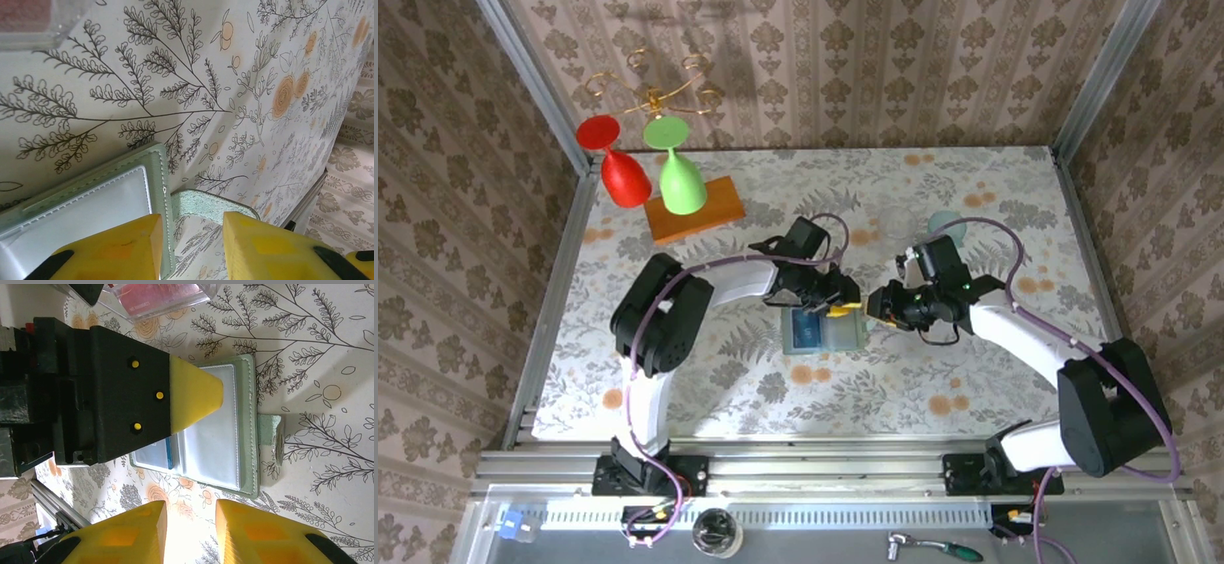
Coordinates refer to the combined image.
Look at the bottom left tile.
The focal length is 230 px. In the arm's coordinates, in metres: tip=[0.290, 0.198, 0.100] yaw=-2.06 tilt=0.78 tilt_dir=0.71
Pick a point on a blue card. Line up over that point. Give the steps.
Blue card: pixel (166, 456)
Where the gripper would land: (275, 457)
Gap right in the picture ≈ -0.098 m
Gap up in the picture ≈ -0.017 m
Picture right, in the arm's axes = (cos(yaw), sin(yaw)) = (cos(-2.06), sin(-2.06)) = (-0.470, -0.883)
Picture up, in the arm's axes = (-sin(yaw), cos(yaw)) = (0.883, -0.470)
Move = gap right × picture right + gap up × picture up = -0.098 × (-0.470, -0.883) + (-0.017) × (0.883, -0.470) = (0.031, 0.095) m
New position = tip + move = (0.290, 0.198) + (0.031, 0.095) = (0.321, 0.293) m
Distance to move = √(0.031² + 0.095²) = 0.100 m
Lined up already (within 0.02 m)? 0.100 ≥ 0.02, so no
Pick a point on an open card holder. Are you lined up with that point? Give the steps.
Open card holder: pixel (233, 430)
Where the gripper would land: (275, 457)
Gap right in the picture ≈ -0.029 m
Gap up in the picture ≈ 0.016 m
Picture right, in the arm's axes = (cos(yaw), sin(yaw)) = (cos(-2.06), sin(-2.06)) = (-0.470, -0.883)
Picture up, in the arm's axes = (-sin(yaw), cos(yaw)) = (0.883, -0.470)
Move = gap right × picture right + gap up × picture up = -0.029 × (-0.470, -0.883) + 0.016 × (0.883, -0.470) = (0.028, 0.018) m
New position = tip + move = (0.290, 0.198) + (0.028, 0.018) = (0.318, 0.216) m
Distance to move = √(0.028² + 0.018²) = 0.033 m
Lined up (within 0.02 m)? 0.033 ≥ 0.02, so no
